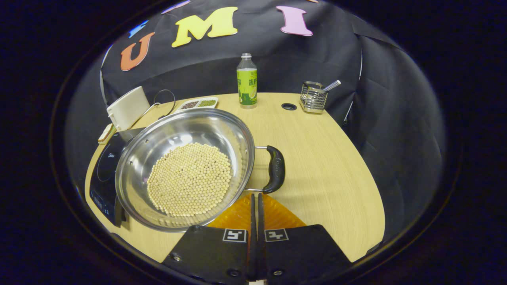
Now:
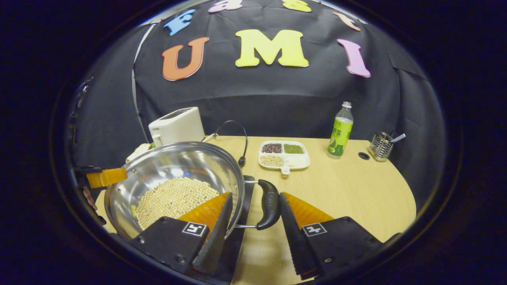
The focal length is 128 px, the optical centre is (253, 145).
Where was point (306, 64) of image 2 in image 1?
[235, 31]
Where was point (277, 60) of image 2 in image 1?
[207, 34]
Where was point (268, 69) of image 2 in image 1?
[199, 43]
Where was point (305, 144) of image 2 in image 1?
[221, 98]
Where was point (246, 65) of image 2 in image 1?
[180, 44]
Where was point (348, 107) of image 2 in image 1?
[248, 56]
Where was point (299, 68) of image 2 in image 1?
[228, 36]
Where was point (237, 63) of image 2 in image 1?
[172, 45]
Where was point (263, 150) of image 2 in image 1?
[181, 108]
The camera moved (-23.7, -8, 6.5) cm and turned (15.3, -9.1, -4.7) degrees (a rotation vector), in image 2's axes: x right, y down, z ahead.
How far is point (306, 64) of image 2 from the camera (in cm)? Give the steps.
Match in image 1: (235, 31)
Lens distortion: too large to triangulate
Depth by eye ≈ 47.3 cm
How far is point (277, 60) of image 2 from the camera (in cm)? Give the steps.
Match in image 1: (207, 34)
Lens distortion: too large to triangulate
Depth by eye ≈ 48.9 cm
